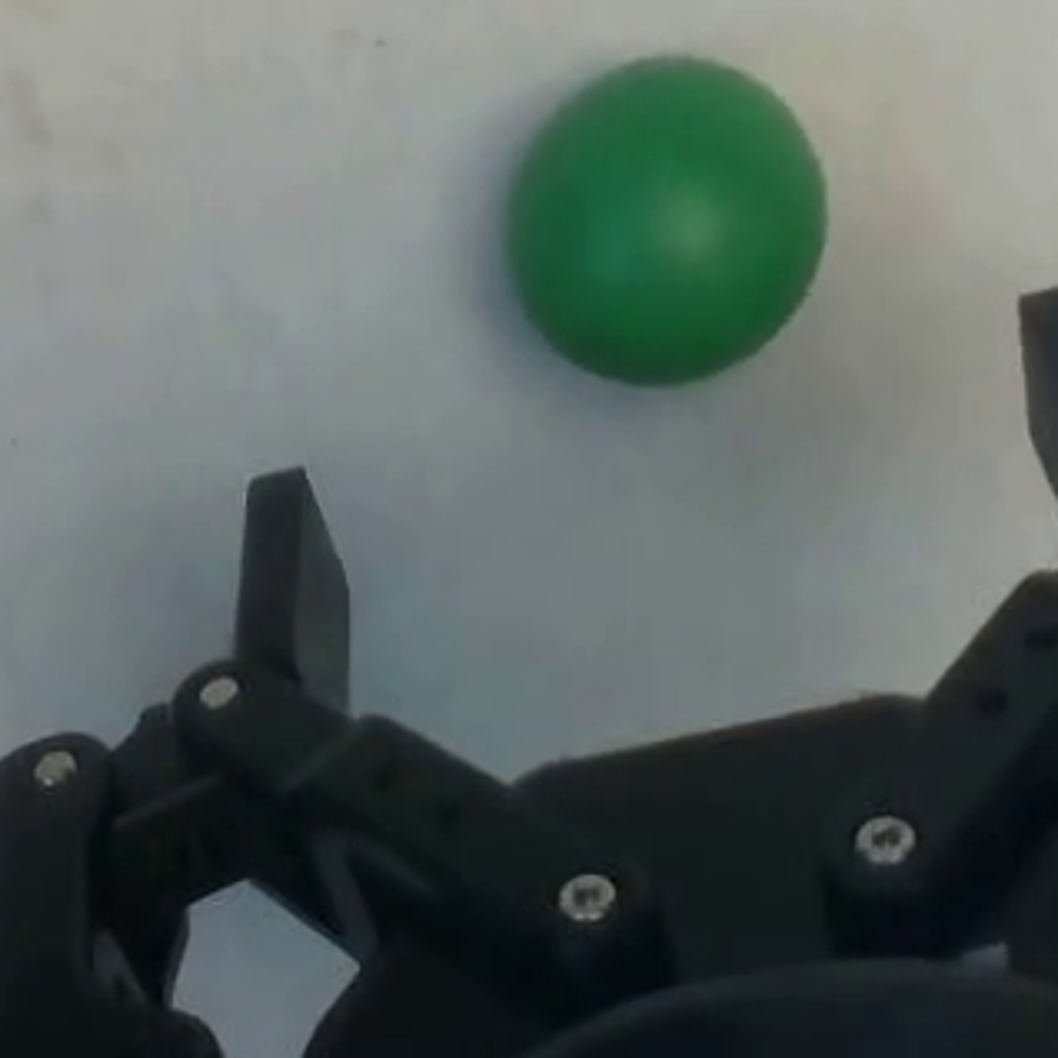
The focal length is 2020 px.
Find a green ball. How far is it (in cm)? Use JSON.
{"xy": [667, 207], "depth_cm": 26.5}
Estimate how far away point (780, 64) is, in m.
0.293
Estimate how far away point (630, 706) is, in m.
0.359
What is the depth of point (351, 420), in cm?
32.2
